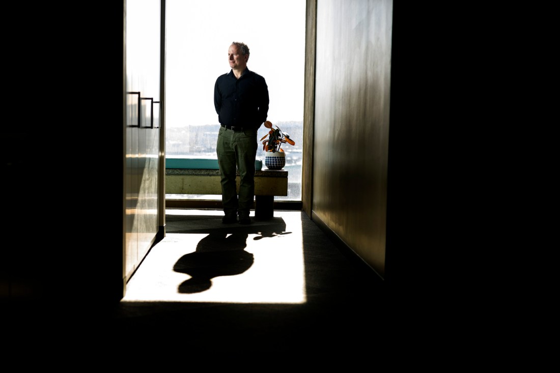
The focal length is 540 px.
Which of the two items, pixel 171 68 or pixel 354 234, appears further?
pixel 171 68

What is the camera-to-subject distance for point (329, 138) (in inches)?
194

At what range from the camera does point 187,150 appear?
7051 mm

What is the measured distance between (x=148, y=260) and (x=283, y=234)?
5.13ft

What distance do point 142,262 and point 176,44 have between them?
13.4ft

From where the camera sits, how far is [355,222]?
3721mm

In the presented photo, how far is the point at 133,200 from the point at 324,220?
242 cm

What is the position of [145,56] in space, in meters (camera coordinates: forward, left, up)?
(3.54, 0.89, 0.86)

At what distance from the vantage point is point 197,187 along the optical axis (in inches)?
256

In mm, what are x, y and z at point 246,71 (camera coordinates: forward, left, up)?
(5617, 355, 1205)

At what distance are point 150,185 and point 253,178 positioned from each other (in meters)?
1.92

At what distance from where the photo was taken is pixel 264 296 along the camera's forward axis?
2812 millimetres

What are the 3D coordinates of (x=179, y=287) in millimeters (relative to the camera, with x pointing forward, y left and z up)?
(2986, 560, -564)

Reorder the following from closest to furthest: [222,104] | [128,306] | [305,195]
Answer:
[128,306], [222,104], [305,195]

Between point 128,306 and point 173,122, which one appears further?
point 173,122

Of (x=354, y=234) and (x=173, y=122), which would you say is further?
(x=173, y=122)

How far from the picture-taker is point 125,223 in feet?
9.14

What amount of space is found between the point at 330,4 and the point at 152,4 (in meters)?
1.83

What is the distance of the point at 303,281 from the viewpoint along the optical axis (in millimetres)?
3164

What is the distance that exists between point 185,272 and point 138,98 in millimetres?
1104

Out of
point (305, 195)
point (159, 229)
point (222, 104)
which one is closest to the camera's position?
point (159, 229)

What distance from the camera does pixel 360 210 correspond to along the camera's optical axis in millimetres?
3557

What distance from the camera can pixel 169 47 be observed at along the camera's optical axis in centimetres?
693
